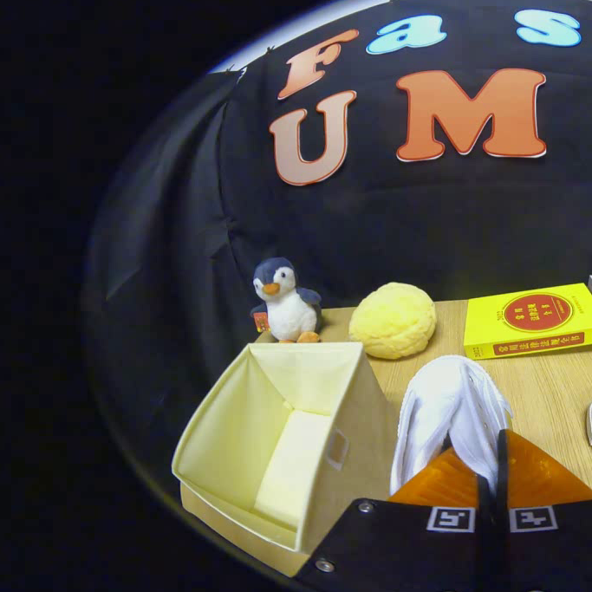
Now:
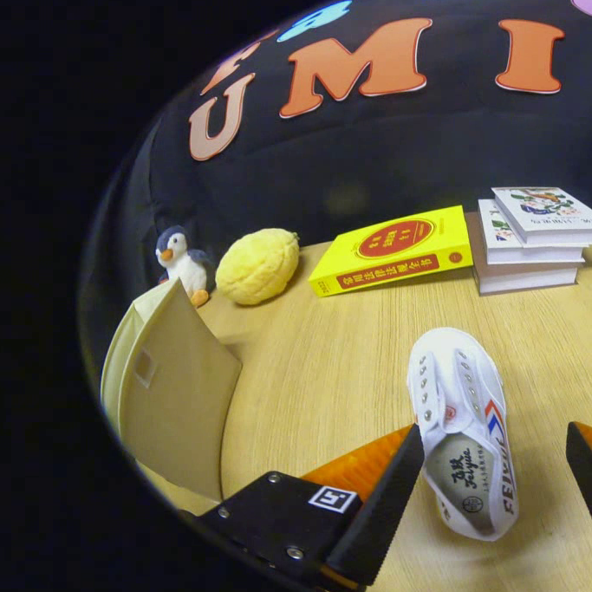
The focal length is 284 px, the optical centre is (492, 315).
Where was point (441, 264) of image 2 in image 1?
[586, 340]
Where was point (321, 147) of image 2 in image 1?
[440, 203]
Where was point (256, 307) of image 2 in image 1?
[395, 362]
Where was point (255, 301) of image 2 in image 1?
[396, 356]
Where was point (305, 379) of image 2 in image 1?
hidden
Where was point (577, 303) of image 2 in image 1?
out of view
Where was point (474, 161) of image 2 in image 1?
[583, 235]
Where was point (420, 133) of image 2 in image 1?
[539, 204]
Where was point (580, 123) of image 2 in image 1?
out of view
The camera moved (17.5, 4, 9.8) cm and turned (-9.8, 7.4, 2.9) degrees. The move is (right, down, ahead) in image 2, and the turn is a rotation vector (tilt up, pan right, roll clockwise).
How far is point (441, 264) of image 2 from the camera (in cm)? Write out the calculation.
Match in image 1: (586, 340)
Lens distortion: too large to triangulate
Depth ≈ 40.1 cm
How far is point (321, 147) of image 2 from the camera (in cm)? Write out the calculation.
Match in image 1: (440, 203)
Lens distortion: too large to triangulate
Depth ≈ 45.1 cm
